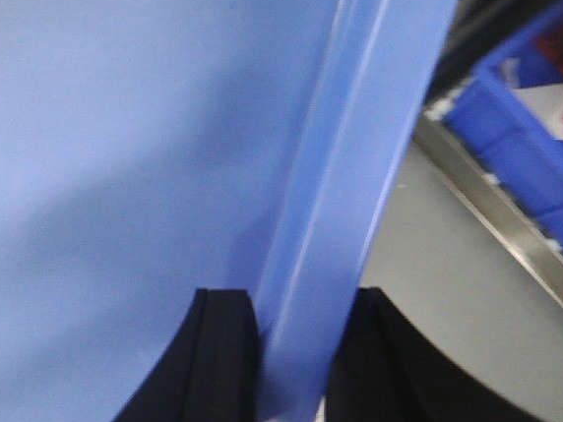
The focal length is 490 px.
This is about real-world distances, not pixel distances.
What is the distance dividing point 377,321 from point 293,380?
21 mm

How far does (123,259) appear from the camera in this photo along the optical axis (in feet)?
0.538

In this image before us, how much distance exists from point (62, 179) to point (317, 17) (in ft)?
0.343

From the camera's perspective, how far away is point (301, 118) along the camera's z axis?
0.540 ft

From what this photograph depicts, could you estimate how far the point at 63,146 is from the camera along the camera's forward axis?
0.166m

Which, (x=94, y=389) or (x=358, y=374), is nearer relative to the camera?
(x=358, y=374)

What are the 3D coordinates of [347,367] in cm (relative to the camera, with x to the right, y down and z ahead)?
(1.2, 2.9, 9.1)

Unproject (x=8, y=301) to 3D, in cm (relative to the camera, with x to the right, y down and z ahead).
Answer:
(-8.8, 2.9, 15.9)

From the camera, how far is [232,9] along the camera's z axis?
172 mm

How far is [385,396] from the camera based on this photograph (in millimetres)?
79

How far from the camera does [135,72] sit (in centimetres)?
17.0

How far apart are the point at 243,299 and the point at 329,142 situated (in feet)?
0.127

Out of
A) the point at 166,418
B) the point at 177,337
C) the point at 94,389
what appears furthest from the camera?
the point at 94,389

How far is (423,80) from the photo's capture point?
0.102 meters

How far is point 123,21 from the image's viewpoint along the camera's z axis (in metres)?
0.173

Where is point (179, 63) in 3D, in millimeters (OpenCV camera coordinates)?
(-36, -52, 170)

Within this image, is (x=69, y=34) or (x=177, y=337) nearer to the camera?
(x=177, y=337)

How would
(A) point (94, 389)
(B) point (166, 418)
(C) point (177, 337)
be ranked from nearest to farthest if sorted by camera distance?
(B) point (166, 418)
(C) point (177, 337)
(A) point (94, 389)

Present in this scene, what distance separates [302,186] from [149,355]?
0.077 metres

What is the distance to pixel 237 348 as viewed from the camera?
0.087 metres

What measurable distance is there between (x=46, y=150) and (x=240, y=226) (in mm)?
72

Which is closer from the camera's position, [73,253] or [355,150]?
[355,150]
